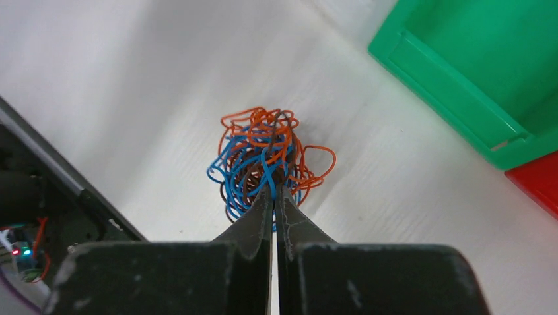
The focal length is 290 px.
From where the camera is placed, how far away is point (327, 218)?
0.238 meters

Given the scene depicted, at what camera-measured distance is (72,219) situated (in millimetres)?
296

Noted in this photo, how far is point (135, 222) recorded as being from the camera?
0.288m

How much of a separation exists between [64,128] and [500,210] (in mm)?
418

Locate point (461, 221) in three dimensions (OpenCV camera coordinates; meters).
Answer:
(0.137, 0.048, 0.213)

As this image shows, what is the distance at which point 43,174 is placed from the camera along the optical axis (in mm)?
307

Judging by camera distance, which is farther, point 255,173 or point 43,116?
point 43,116

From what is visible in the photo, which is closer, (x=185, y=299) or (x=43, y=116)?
(x=185, y=299)

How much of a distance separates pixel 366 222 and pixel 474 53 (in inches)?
5.91

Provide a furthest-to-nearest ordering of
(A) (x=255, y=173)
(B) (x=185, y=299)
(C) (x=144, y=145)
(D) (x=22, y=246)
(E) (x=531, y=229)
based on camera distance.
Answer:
(D) (x=22, y=246) → (C) (x=144, y=145) → (E) (x=531, y=229) → (A) (x=255, y=173) → (B) (x=185, y=299)

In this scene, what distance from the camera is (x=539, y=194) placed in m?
0.172

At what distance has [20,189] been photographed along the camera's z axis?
0.924 ft

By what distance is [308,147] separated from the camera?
24.2 cm

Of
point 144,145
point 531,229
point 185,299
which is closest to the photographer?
point 185,299

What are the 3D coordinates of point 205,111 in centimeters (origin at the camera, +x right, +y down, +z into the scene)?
(-6.9, -4.3, 26.7)

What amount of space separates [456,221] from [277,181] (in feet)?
0.470

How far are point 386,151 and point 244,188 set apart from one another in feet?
0.391

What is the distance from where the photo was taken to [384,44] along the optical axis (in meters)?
0.190

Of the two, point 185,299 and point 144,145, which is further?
point 144,145

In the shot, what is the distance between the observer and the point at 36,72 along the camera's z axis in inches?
12.65

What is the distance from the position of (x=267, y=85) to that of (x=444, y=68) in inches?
5.35

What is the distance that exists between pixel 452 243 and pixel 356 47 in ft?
0.556

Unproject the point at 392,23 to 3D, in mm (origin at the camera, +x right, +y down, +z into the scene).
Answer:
(71, -84, 179)
